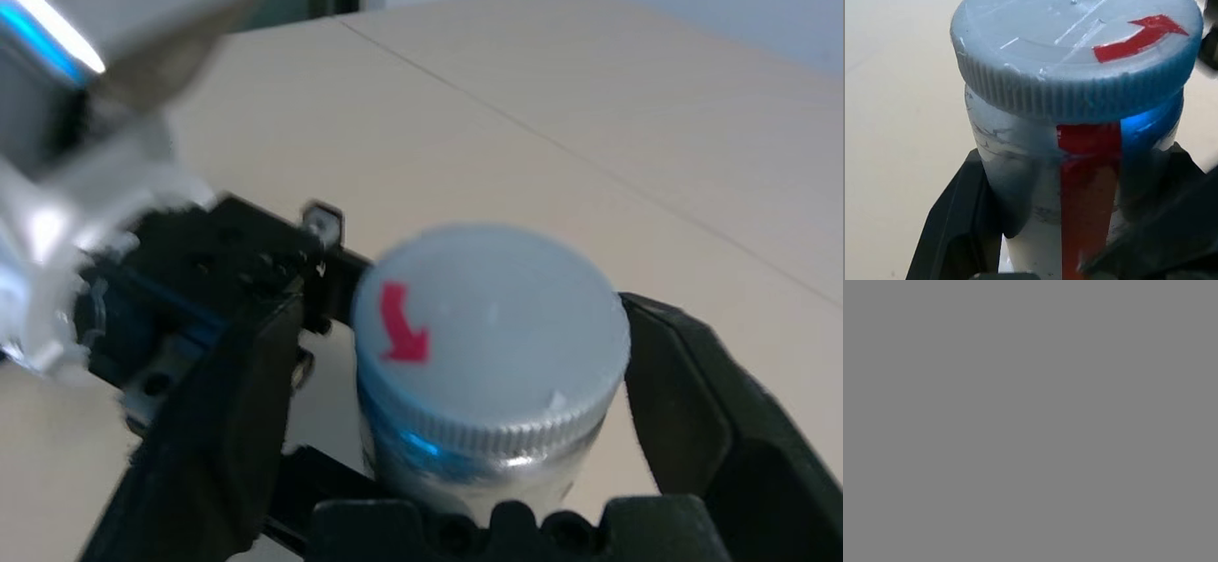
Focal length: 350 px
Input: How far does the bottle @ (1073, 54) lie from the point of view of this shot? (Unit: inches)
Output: 2.5
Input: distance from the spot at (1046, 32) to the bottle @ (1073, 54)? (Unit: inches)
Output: 0.3
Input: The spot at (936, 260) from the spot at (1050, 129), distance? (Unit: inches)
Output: 1.5
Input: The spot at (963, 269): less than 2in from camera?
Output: No.
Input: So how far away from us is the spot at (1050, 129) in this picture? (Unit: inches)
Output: 2.6
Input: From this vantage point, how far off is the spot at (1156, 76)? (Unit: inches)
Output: 2.4
